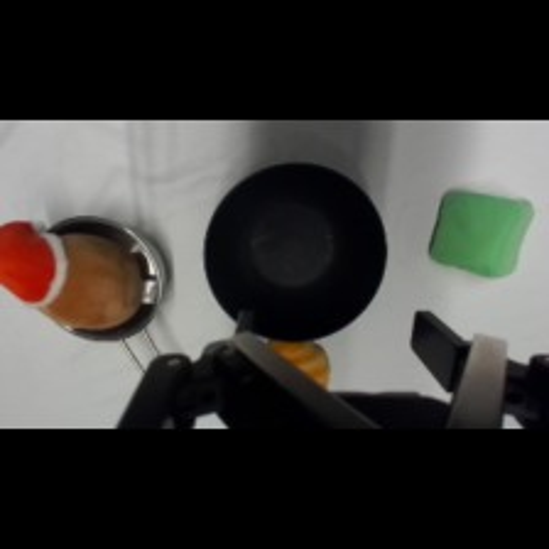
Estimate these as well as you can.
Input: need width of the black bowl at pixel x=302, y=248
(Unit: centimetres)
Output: about 17.3 cm
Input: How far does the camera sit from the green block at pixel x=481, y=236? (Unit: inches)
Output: about 12.0 in
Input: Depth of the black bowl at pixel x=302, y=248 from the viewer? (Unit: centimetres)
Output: about 34.0 cm
